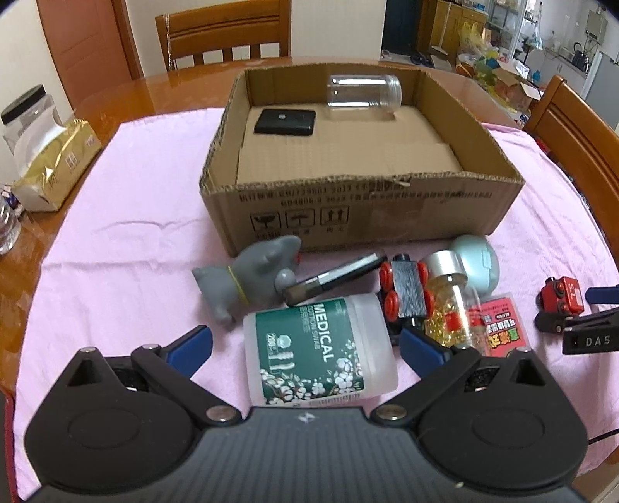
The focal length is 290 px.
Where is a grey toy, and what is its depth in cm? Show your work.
Position in the image: (261, 273)
Edges: (206, 300), (298, 262)
Size in pixels = √((298 − 206)² + (300 − 262)²) = 100 px
Physical size ≈ 6.5 cm
Depth = focal length × physical size ÷ size in pixels = 290 × 6.5 ÷ 100 = 18.9 cm
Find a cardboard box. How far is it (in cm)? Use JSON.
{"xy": [398, 185], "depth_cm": 17.9}
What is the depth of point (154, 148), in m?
0.32
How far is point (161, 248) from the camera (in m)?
0.24
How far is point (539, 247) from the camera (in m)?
0.24
